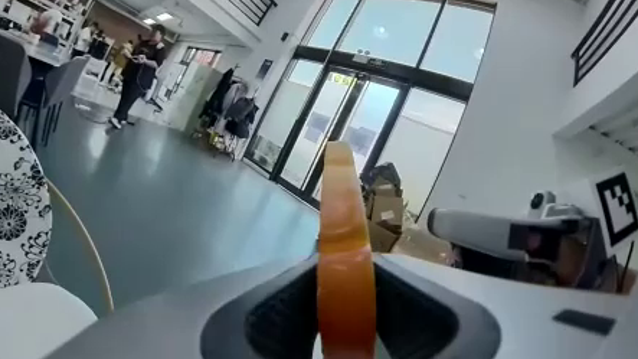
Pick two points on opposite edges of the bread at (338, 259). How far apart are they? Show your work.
True size ≈ 2.3 cm
Endpoints: (318, 259), (372, 259)
Size in the image = 372 − 318 = 54 px
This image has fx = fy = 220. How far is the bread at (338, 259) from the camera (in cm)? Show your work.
Depth = focal length × true size ÷ size in the image = 220 × 2.3 ÷ 54 = 9.4 cm
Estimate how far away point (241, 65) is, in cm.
433.0
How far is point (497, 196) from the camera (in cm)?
222.9
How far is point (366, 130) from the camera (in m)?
3.36
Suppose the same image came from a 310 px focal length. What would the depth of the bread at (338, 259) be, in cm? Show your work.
Depth = focal length × true size ÷ size in the image = 310 × 2.3 ÷ 54 = 13.2 cm
